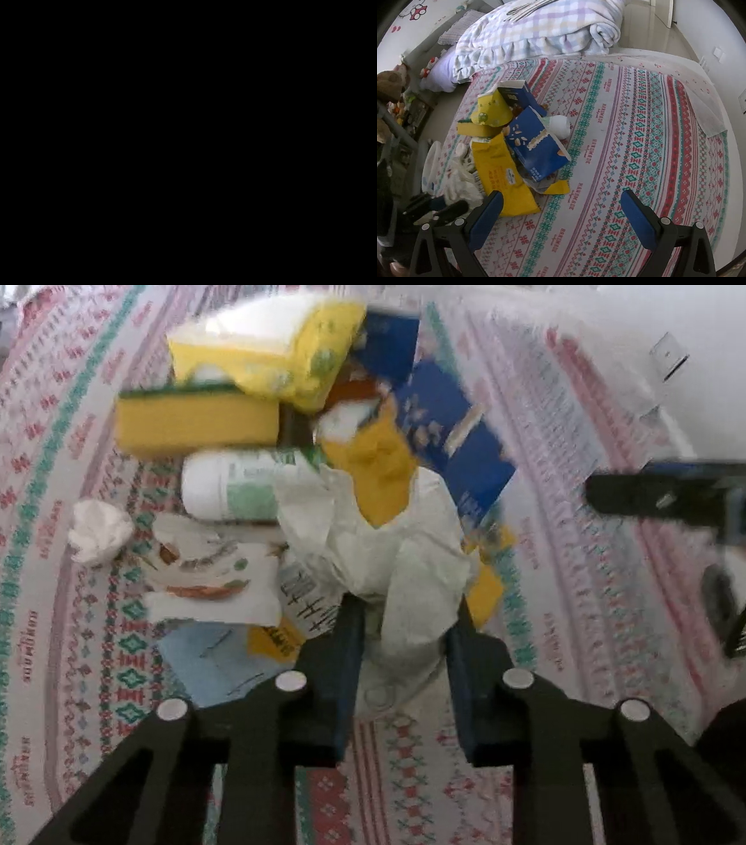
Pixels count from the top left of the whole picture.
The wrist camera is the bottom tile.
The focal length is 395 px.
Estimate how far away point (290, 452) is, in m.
0.198
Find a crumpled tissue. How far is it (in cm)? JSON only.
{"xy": [98, 530], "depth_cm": 15.9}
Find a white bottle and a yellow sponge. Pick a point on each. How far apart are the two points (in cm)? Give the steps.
White bottle: pixel (226, 485), depth ≈ 18.0 cm
Yellow sponge: pixel (195, 420), depth ≈ 17.0 cm
Gap in the image plane ≈ 3.5 cm
Depth gap = 18.0 - 17.0 = 1.0 cm
Total distance = √(gap in the image plane² + depth gap²) = √(3.5² + 1.0²) = 3.6 cm
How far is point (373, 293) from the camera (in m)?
0.363
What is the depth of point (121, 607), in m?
0.159
